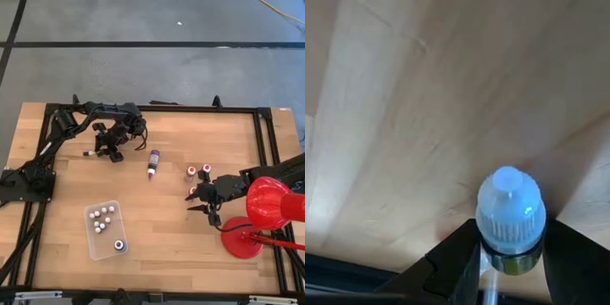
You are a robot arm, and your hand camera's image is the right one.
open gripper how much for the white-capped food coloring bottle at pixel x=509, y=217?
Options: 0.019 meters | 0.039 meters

0.019 meters

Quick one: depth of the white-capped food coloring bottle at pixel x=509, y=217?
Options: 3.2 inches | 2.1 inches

3.2 inches

